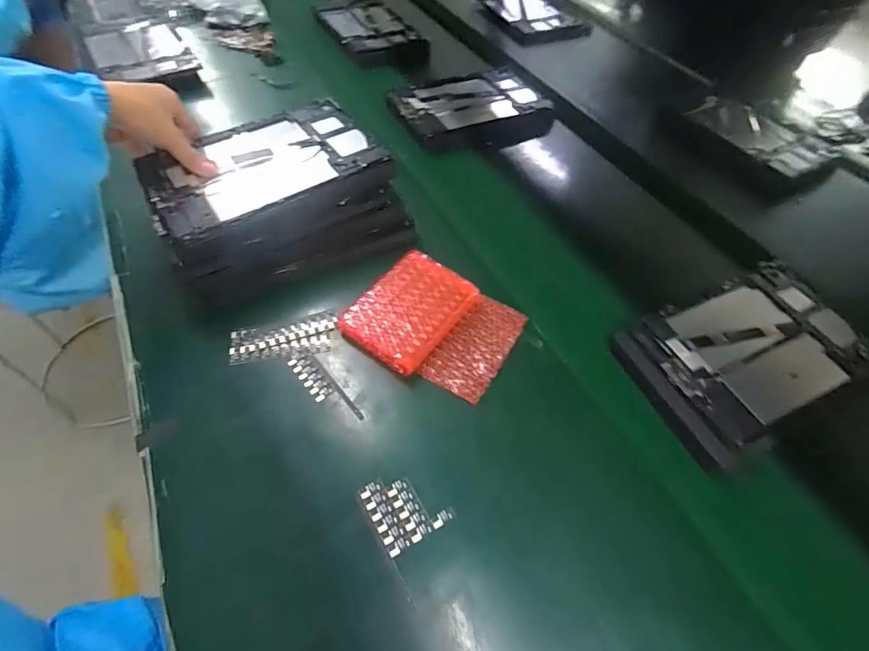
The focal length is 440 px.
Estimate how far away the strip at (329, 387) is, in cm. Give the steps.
Endpoints: (304, 354), (360, 420)
Real size ≈ 8.3 cm
Apparent size = sqrt((360 - 304)^2 + (420 - 354)^2) = 87 px
Depth = focal length * real size / apparent size = 440 * 8.3 / 87 = 42.0 cm
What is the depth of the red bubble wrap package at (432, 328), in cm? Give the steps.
Endpoints: (368, 289), (500, 371)
Real size ≈ 15.8 cm
Apparent size = sqrt((500 - 368)^2 + (371 - 289)^2) = 155 px
Depth = focal length * real size / apparent size = 440 * 15.8 / 155 = 44.9 cm
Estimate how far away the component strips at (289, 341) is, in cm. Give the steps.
Endpoints: (228, 352), (336, 329)
Real size ≈ 11.2 cm
Apparent size = sqrt((336 - 228)^2 + (352 - 329)^2) = 110 px
Depth = focal length * real size / apparent size = 440 * 11.2 / 110 = 44.8 cm
